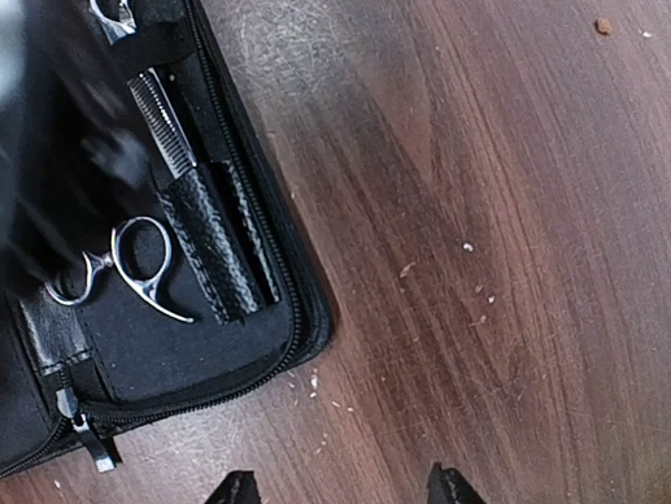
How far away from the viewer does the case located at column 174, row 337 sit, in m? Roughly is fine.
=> ~0.15 meters
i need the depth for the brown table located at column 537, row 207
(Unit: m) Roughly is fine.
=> ~0.16 meters
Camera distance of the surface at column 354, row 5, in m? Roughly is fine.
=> ~0.16 meters
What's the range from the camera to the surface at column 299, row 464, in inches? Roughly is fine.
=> ~6 inches
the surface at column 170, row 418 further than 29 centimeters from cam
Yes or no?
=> no
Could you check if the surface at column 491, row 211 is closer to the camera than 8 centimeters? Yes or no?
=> no
